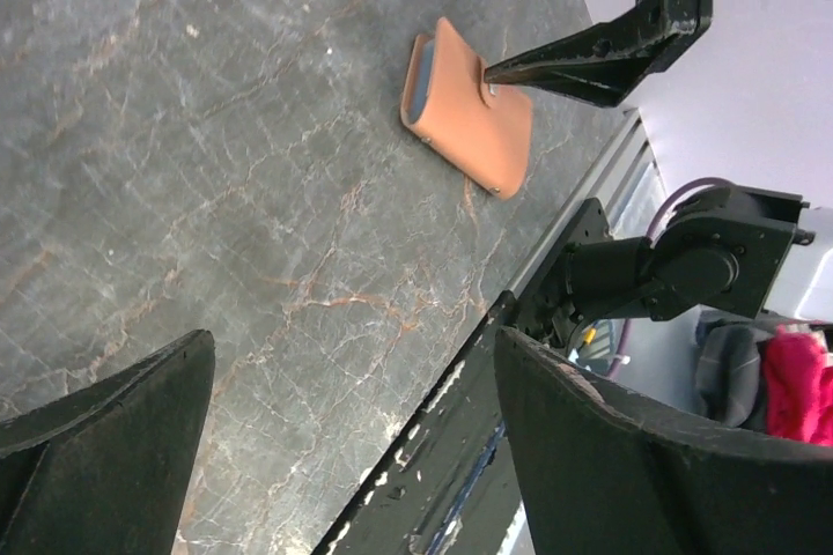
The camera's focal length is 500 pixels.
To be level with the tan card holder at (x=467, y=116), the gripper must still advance 197 millimeters.
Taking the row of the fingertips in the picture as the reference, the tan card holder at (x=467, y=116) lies above it.
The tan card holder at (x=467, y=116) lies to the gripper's right.
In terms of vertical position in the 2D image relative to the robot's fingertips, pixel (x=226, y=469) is further down.
